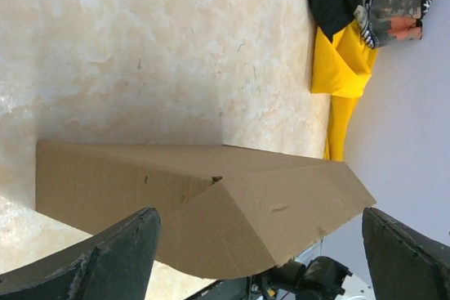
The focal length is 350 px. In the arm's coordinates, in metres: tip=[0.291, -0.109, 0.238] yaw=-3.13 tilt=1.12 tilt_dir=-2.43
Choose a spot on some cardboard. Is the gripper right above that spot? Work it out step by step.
Cardboard: pixel (247, 203)
Where the gripper would land: (6, 155)
Error right in the picture ≈ 0.044 m
Error up in the picture ≈ -0.014 m
Picture right, in the arm's axes = (cos(yaw), sin(yaw)) = (cos(-3.13), sin(-3.13)) = (-1.000, -0.012)
Picture up, in the arm's axes = (-sin(yaw), cos(yaw)) = (0.012, -1.000)
Move = error right × picture right + error up × picture up = 0.044 × (-1.000, -0.012) + (-0.014) × (0.012, -1.000) = (-0.044, 0.013) m
Goal = tip + move = (0.291, -0.109) + (-0.044, 0.013) = (0.247, -0.096) m
Length of the move = √((-0.044)² + 0.013²) = 0.046 m
Lined up (within 0.02 m)? 0.046 ≥ 0.02, so no
